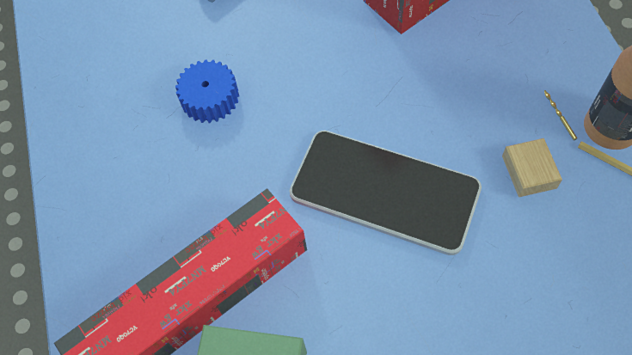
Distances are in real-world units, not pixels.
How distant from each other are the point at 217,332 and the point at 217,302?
3.0 cm

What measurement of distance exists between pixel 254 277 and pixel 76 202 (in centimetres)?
17.4

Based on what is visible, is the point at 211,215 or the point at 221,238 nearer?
the point at 221,238

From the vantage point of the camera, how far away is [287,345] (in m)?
0.45

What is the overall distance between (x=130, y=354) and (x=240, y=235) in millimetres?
110

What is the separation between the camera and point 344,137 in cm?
55.9

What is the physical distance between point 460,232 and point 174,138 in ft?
0.82

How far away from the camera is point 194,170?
56.2cm

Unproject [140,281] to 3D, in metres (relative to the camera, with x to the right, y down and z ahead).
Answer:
(-0.124, 0.074, 0.477)

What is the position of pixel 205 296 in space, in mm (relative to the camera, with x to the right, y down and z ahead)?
(-77, 83, 469)

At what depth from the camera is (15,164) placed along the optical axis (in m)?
1.34

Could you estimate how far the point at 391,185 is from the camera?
53.7cm

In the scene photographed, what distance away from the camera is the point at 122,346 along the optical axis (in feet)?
1.50

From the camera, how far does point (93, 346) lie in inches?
18.00

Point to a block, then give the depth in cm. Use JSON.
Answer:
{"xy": [531, 168], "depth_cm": 52.6}

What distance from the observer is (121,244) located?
0.54 meters
